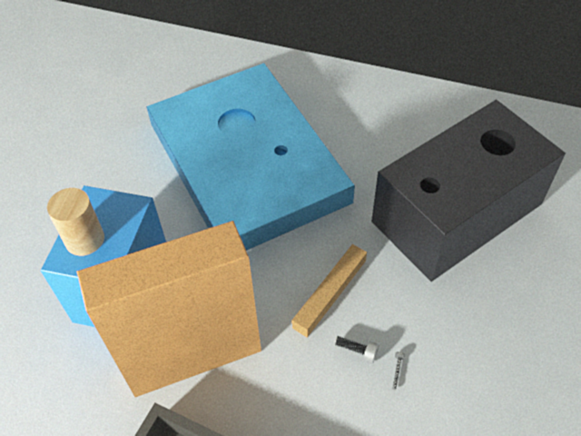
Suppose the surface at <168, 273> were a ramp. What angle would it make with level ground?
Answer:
0 degrees
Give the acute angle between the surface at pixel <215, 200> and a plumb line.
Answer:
90 degrees
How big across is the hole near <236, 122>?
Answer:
3.3cm
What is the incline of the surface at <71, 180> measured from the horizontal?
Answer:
0 degrees
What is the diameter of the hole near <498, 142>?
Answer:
2.7cm
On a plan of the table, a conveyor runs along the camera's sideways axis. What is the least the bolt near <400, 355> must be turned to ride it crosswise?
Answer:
16 degrees
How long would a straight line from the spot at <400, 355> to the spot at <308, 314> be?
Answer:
7.2cm
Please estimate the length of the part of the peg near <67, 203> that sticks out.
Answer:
4.0cm
